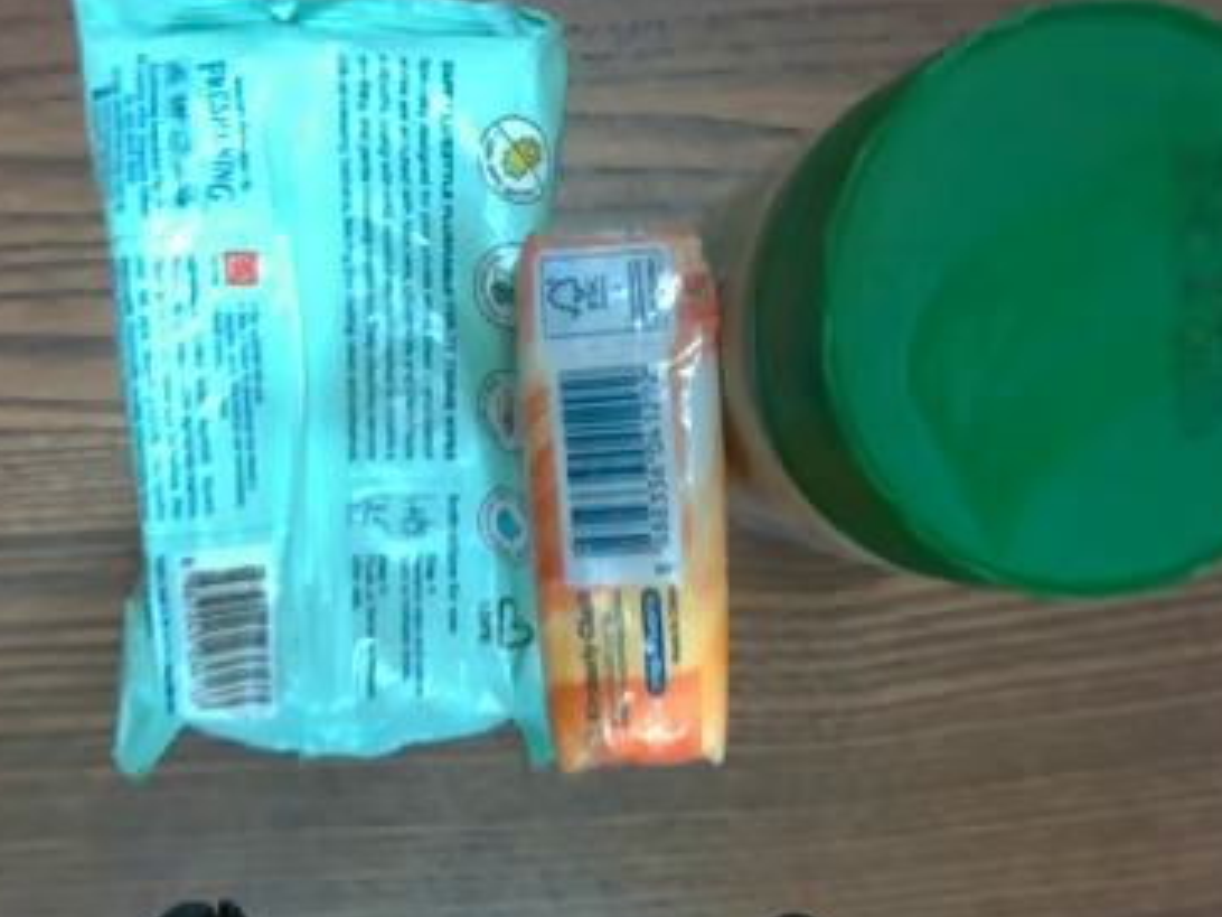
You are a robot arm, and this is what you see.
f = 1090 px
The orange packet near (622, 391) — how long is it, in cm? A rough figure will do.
It measures roughly 7 centimetres.
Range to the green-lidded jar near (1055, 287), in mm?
Close to 118 millimetres.
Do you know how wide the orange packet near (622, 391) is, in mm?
It's about 25 millimetres across.
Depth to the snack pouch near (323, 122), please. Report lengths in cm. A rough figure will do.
16 centimetres.
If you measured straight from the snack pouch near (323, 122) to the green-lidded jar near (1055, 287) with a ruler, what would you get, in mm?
The distance is about 104 millimetres.
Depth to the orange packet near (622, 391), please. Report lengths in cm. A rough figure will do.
Looks like 14 centimetres.
